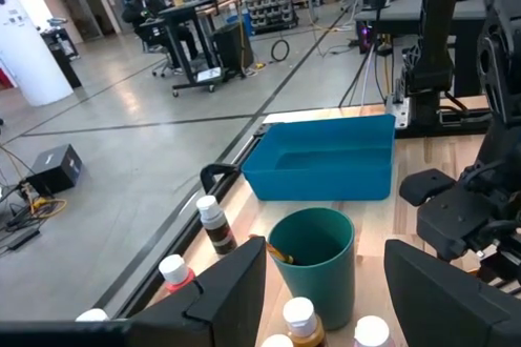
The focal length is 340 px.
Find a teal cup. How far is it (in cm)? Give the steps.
Pixel: (311, 236)
Edges: (278, 269), (354, 269)
Size in pixels = 354 − 278 = 76 px
Actual size ≈ 7.7 cm
Depth = focal length × actual size / size in pixels = 340 × 7.7 / 76 = 34.4 cm
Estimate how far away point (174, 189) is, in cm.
247.2
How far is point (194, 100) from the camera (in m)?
4.016
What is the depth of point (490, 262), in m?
0.328
